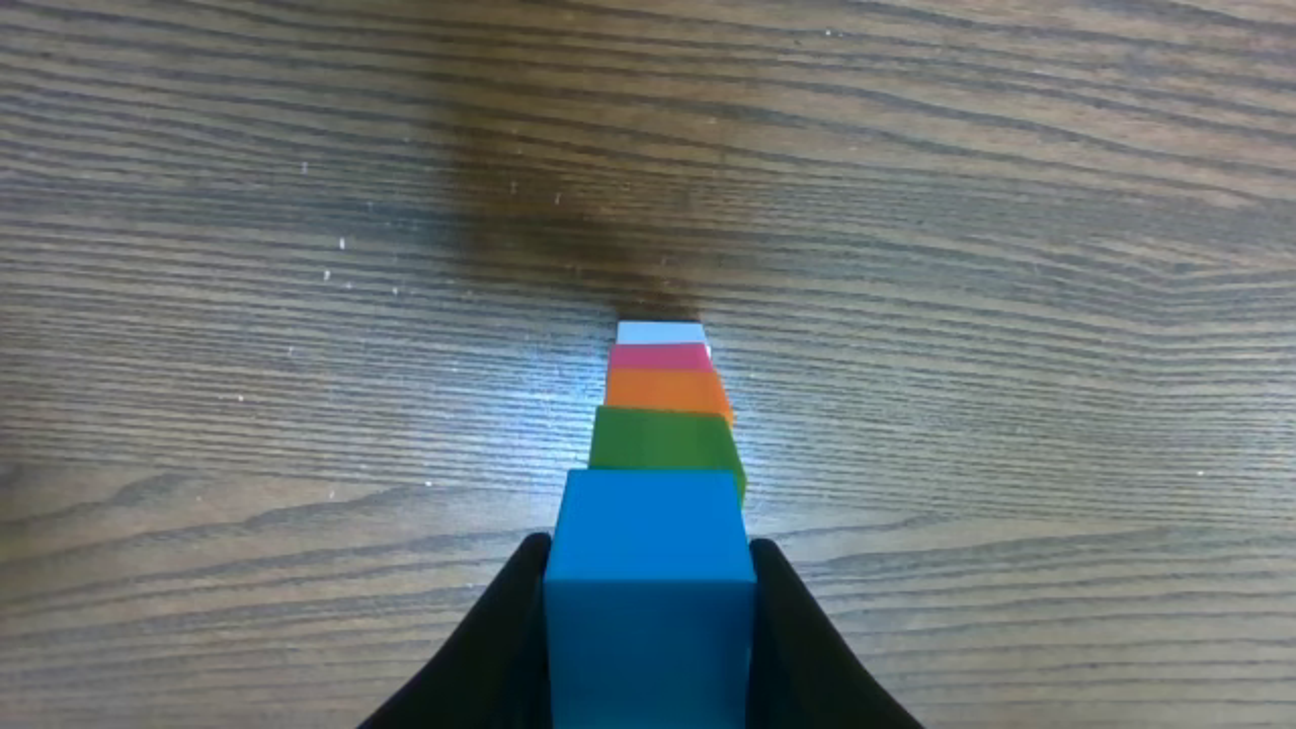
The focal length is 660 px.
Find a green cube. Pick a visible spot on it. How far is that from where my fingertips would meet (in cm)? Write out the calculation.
Where the fingertips would meet: pixel (651, 568), depth ≈ 9.8 cm
Green cube: pixel (644, 438), depth ≈ 12.1 cm
Forward = object depth - fingertip depth = 12.1 - 9.8 = 2.3 cm
Right of the fingertips ≈ -0.1 cm
Down from the fingertips ≈ -1.7 cm
Distance = √(forward² + right² + down²) = √(2.3² + (-0.1)² + (-1.7)²) = 2.9 cm
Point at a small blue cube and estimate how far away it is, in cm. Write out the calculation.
Pixel: (651, 576)
Edge pixels: (545, 599), (754, 599)
Span in the image = 754 - 545 = 209 px
Actual span ≈ 2.6 cm
Depth = focal length × actual span / span in the image = 660 × 2.6 / 209 = 8.2 cm
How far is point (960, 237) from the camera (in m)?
0.199
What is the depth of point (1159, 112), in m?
0.189
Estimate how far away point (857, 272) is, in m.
0.201
